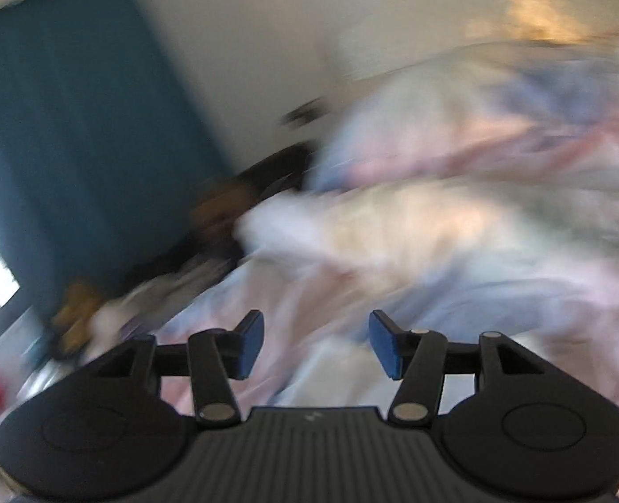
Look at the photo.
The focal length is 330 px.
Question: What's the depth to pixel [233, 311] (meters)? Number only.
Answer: 0.503

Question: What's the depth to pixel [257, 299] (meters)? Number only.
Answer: 0.515

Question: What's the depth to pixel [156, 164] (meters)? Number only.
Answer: 1.728

